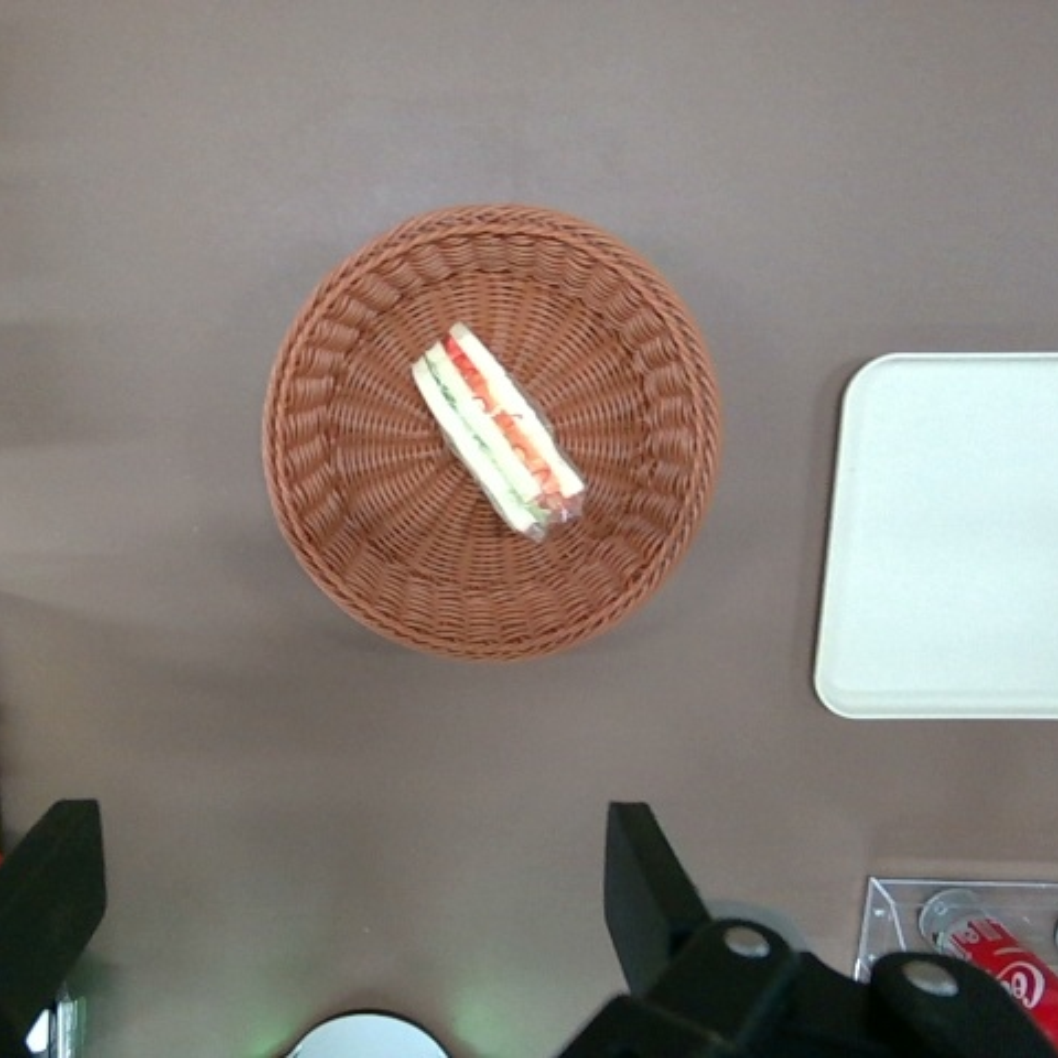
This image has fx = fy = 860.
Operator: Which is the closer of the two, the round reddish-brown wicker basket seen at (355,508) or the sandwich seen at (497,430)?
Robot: The sandwich
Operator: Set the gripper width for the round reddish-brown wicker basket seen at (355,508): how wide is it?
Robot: 291 millimetres
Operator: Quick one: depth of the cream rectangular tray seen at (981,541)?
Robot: 606 millimetres
